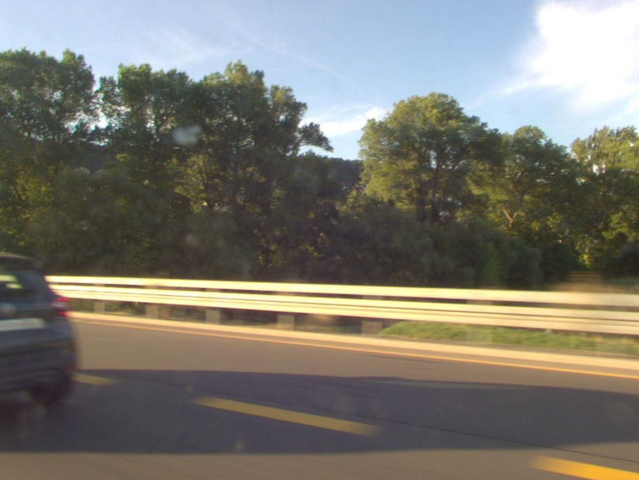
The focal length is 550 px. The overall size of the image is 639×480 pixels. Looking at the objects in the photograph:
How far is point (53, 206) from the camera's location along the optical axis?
66296 millimetres

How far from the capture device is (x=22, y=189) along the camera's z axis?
65234mm

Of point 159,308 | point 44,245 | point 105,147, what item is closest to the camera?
point 159,308

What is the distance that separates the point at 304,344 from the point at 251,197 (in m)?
63.7

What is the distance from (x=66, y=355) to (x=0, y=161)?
220 feet

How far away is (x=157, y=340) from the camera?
995 cm

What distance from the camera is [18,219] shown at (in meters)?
61.5

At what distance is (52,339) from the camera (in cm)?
475

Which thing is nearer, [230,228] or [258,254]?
[230,228]

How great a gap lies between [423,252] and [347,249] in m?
9.79

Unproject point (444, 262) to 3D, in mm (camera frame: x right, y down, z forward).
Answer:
(16639, 2838, 73728)

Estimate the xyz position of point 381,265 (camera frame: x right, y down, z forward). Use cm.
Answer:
(766, 300, 6845)

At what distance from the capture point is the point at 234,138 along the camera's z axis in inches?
2656

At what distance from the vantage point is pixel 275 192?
70.8 meters

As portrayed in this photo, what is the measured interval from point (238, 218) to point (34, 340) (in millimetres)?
65487

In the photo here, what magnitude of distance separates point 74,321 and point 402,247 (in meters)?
63.4

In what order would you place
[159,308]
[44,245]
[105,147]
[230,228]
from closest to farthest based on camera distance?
[159,308]
[44,245]
[230,228]
[105,147]

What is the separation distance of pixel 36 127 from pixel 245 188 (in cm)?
2321

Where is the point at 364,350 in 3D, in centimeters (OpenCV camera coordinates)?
(71, 172, 896)

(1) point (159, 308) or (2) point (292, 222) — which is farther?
(2) point (292, 222)

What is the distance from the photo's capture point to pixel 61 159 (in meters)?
63.9

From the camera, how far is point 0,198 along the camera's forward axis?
62613 millimetres

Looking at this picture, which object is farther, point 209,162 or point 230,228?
point 209,162
